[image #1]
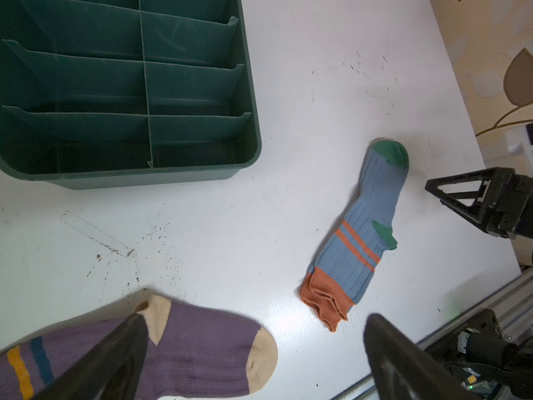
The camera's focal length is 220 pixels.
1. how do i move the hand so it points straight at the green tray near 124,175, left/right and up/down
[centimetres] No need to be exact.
13 left; 1 up
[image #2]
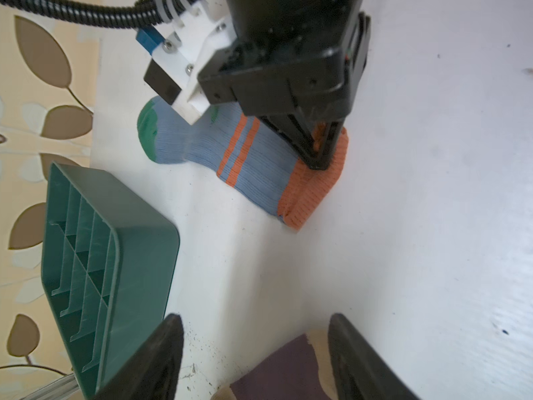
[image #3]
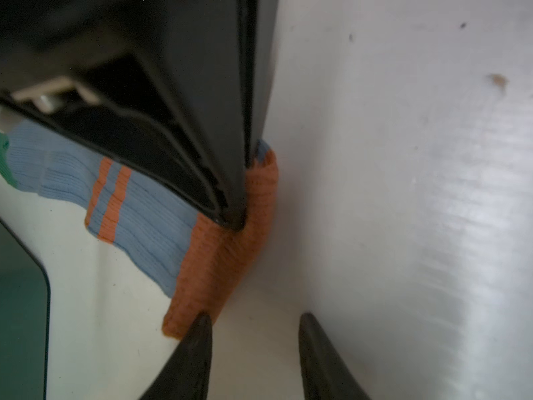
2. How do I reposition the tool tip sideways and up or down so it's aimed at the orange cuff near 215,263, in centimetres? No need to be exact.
2 left; 2 up
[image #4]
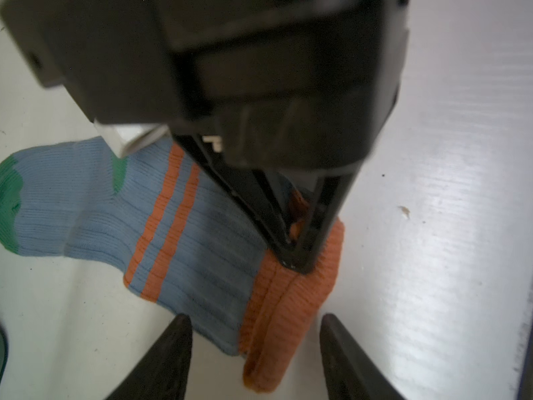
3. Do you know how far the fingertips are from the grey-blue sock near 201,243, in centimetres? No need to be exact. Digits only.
6
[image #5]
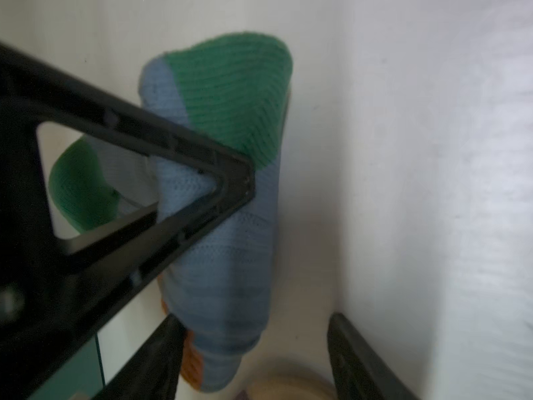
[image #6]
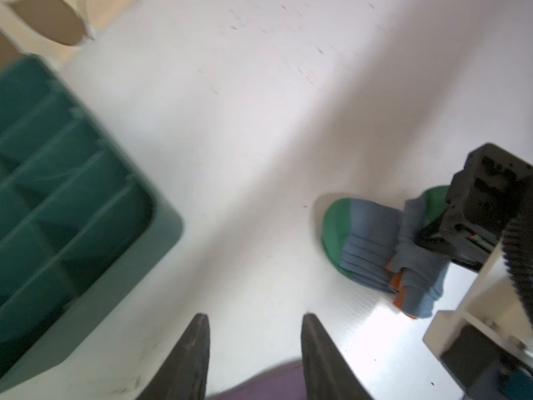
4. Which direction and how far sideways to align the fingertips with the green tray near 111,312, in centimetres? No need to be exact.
17 left
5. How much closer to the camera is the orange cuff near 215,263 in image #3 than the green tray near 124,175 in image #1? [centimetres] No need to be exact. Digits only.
12
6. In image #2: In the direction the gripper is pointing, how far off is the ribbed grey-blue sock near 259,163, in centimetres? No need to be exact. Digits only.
15
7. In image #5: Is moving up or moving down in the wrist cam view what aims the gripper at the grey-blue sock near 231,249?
up
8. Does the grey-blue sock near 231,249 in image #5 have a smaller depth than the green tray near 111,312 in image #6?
Yes.
